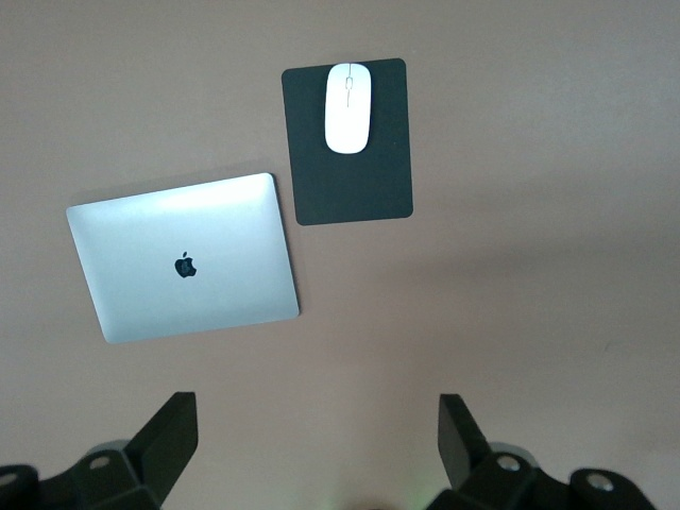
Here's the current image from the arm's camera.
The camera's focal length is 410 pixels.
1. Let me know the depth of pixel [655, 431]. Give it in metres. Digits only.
0.637
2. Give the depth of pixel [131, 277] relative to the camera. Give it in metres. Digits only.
0.603
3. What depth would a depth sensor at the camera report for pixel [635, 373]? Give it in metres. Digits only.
0.619
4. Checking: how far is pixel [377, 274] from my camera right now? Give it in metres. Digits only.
0.599
